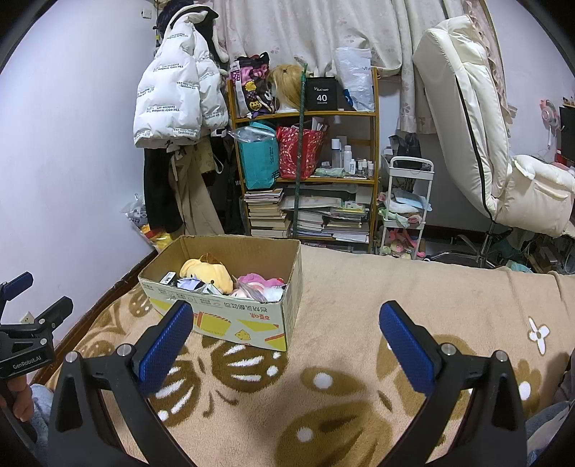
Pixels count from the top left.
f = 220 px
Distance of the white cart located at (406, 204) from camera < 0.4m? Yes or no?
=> No.
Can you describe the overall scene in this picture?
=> This is a cluttered room with an open cardboard box of soft-looking items resting on a tan surface with a white and brown flower pattern. Behind it, a shelf holds bags, bottles and stacks of books or papers, with a white puffer jacket hanging to its left. A small white cart and a cream padded chair are on the right, and black and blue gripper parts show in the foreground.
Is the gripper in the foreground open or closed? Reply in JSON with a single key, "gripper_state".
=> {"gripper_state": "open"}
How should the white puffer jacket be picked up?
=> Grasp a thick fold of the fabric gently and lift it free of whatever it hangs on, without snagging it.
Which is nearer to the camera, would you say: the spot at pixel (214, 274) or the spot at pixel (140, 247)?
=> The spot at pixel (214, 274).
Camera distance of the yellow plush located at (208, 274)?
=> ~0.378m.
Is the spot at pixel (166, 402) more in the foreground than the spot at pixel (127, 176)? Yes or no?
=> Yes.
